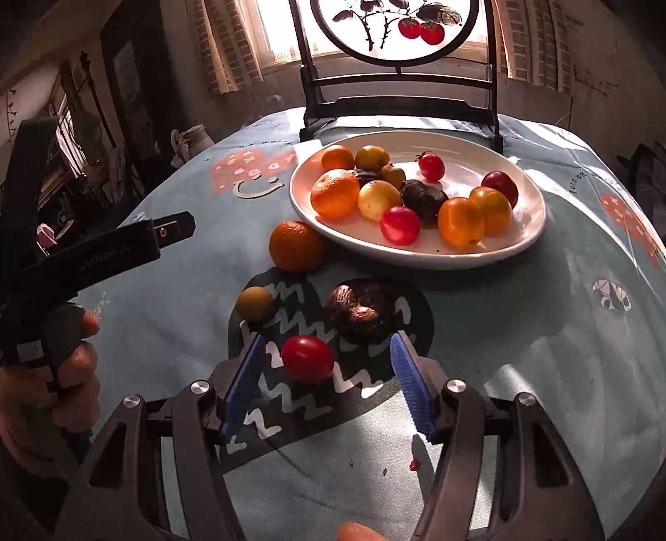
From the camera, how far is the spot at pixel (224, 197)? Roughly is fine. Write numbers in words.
twelve inches
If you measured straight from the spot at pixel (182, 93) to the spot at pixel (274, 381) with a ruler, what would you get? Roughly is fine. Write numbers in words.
sixty-eight inches
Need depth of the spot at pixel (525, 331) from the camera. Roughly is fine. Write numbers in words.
five inches
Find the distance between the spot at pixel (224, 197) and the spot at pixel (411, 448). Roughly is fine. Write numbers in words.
thirteen inches
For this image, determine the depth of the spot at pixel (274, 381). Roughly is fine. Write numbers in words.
six inches
